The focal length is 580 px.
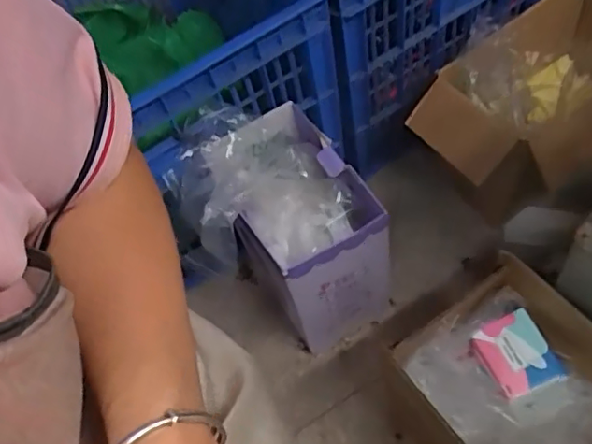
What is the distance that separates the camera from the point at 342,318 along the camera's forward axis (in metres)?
1.031

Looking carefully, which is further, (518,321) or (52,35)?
(518,321)

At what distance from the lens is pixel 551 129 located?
101.9cm

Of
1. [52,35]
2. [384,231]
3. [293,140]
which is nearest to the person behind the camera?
[52,35]

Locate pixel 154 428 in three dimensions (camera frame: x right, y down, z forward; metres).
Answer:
(-0.057, 0.085, 0.226)

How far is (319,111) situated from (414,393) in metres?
0.565

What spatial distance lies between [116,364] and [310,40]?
0.803m

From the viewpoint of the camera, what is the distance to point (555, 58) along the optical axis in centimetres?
119.4

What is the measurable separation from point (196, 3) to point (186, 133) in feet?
1.833

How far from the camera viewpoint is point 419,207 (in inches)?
48.64

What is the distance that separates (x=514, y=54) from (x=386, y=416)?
0.684 meters

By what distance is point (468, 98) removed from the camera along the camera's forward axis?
103.6cm

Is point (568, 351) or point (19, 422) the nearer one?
point (19, 422)

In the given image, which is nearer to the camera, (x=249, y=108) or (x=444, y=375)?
(x=444, y=375)

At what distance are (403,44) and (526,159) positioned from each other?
0.305m

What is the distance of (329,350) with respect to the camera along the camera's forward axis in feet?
3.662

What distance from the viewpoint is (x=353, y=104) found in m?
1.106

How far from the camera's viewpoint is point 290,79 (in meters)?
1.012

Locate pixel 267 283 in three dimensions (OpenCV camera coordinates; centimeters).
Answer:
(-5.9, 13.1, 117.6)

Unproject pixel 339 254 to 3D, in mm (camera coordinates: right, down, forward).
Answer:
(66, 53, 871)

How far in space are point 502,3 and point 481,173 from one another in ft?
1.402

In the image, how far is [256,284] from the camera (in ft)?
3.915

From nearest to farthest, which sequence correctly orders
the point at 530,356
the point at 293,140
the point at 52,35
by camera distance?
the point at 52,35 < the point at 530,356 < the point at 293,140
